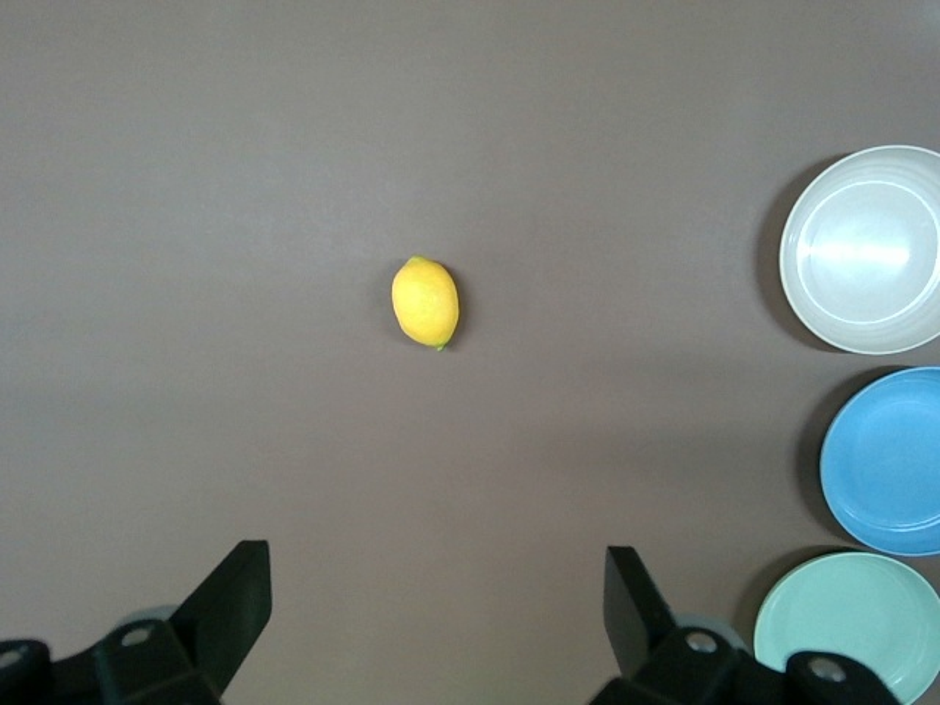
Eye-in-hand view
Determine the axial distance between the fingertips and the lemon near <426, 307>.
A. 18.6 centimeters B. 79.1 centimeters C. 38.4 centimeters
C
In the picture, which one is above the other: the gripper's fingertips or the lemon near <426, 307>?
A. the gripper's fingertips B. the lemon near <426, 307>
B
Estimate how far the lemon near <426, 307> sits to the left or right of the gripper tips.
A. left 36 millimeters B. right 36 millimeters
A
